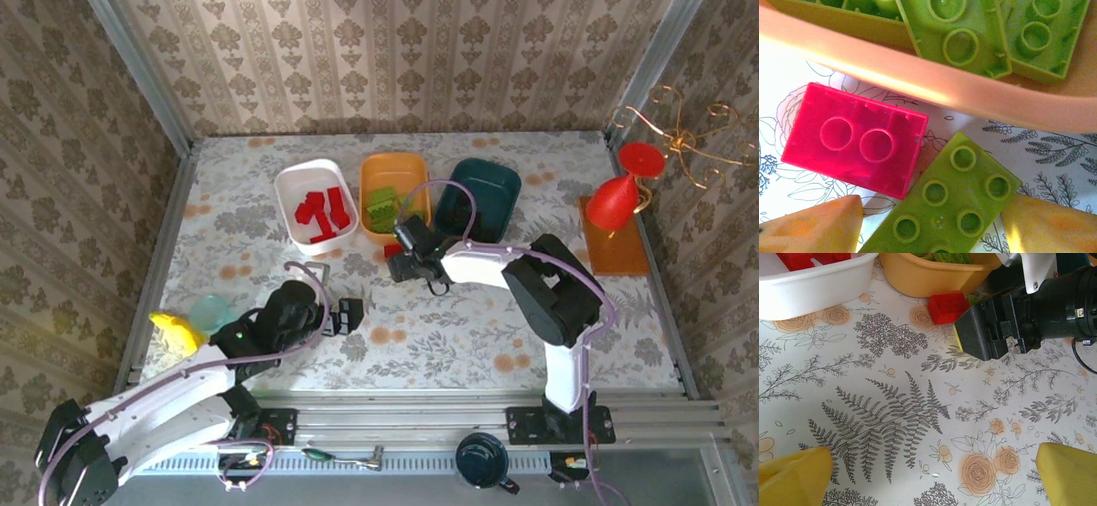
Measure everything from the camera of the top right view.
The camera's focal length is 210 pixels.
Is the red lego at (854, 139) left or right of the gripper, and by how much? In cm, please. Looks like 3.0 cm to the left.
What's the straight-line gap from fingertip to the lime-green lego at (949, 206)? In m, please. My estimate: 0.017 m.
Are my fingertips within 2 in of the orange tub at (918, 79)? no
